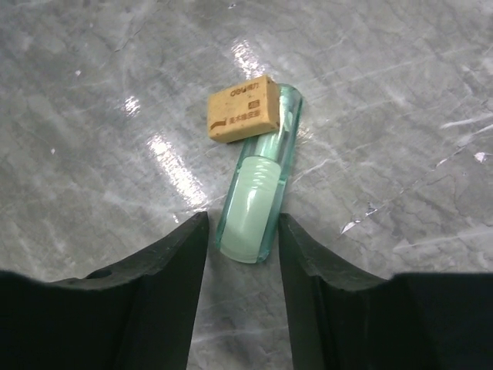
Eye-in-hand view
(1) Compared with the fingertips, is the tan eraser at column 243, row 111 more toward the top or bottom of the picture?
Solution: top
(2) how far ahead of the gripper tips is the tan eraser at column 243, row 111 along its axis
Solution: 1.0 inches
